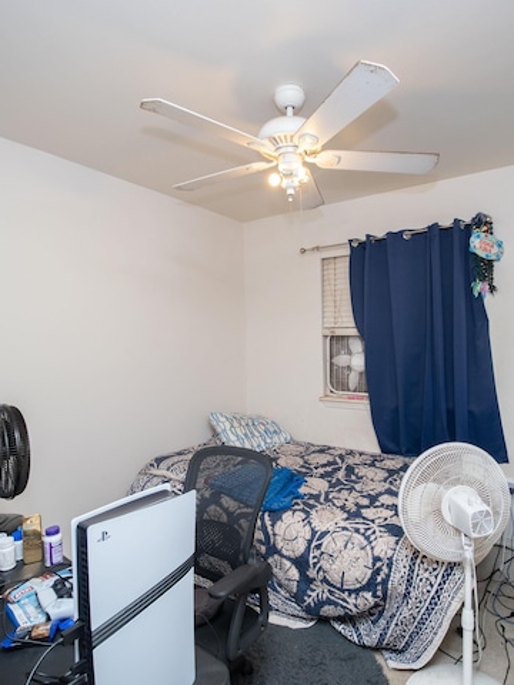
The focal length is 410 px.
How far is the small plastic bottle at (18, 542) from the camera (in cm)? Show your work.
Opposite edges: (16, 528), (19, 562)
Actual size: about 12.6 cm
Size in the image = sqrt((19 - 16)^2 + (562 - 528)^2) = 34 px
Depth = focal length * actual size / size in the image = 410 * 12.6 / 34 = 151.9 cm
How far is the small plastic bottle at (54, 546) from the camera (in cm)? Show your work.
Opposite edges: (51, 525), (54, 565)
Actual size: about 14.5 cm
Size in the image = sqrt((54 - 51)^2 + (565 - 525)^2) = 40 px
Depth = focal length * actual size / size in the image = 410 * 14.5 / 40 = 148.6 cm
